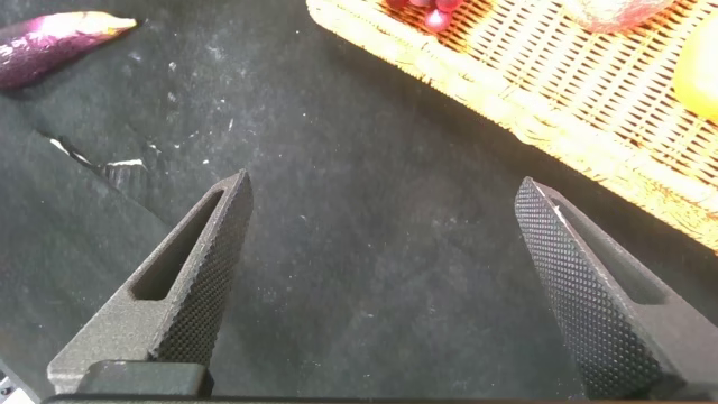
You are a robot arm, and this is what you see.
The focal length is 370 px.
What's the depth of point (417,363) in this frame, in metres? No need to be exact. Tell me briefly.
The depth of point (417,363) is 0.28 m.
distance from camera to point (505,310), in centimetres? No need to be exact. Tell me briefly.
The estimated depth of point (505,310) from the camera is 26 cm.
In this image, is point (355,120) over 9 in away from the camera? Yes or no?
Yes
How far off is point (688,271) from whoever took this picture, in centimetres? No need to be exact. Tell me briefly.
In camera coordinates, point (688,271) has a depth of 24 cm.
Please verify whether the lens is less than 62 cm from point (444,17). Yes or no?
Yes
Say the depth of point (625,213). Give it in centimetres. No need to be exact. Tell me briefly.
In this image, the depth of point (625,213) is roughly 25 cm.
